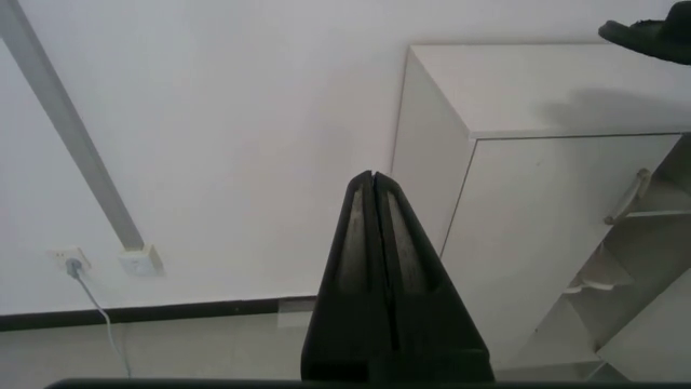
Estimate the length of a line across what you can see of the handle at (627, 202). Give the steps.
True size ≈ 8.2 cm
Opposite edges: (612, 224), (649, 171)
Size in the image = √((649 - 612)² + (224 - 171)²) = 65 px
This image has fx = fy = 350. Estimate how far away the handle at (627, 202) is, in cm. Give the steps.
Distance from the camera = focal length · true size / size in the image = 350 · 8.2 / 65 = 44.2 cm
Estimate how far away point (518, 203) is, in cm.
40.2
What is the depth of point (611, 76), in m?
0.461
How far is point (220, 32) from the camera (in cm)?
52.2
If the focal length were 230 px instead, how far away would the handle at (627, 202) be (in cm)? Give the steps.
Distance from the camera = focal length · true size / size in the image = 230 · 8.2 / 65 = 29.0 cm
